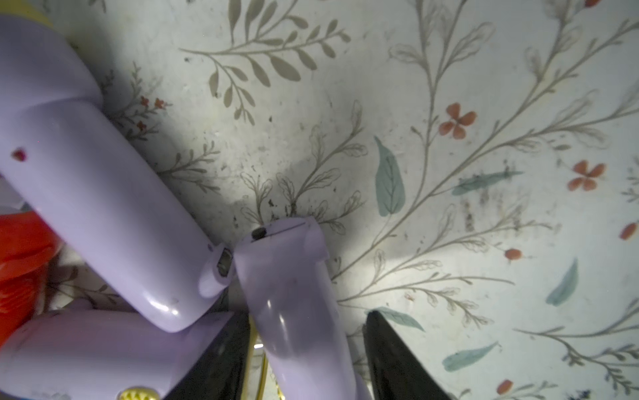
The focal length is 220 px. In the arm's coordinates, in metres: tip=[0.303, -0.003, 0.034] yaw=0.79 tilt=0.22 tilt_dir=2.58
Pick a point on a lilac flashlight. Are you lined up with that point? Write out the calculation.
Lilac flashlight: at (294, 294)
Spot straight below the gripper: (311, 324)
Gap right in the picture ~ -0.006 m
Gap up in the picture ~ 0.018 m
Picture right, in the arm's axes = (cos(yaw), sin(yaw)) = (cos(0.79), sin(0.79)) = (0.704, 0.710)
Picture up, in the arm's axes = (-sin(yaw), cos(yaw)) = (-0.710, 0.704)
Move = gap right * picture right + gap up * picture up = -0.006 * (0.704, 0.710) + 0.018 * (-0.710, 0.704) = (-0.017, 0.008) m
Goal = tip + move = (0.303, -0.003) + (-0.017, 0.008) = (0.286, 0.005) m
Length of the move = sqrt((-0.017)**2 + 0.008**2) = 0.019 m
Lined up (within 0.02 m)? 0.019 < 0.02, so yes
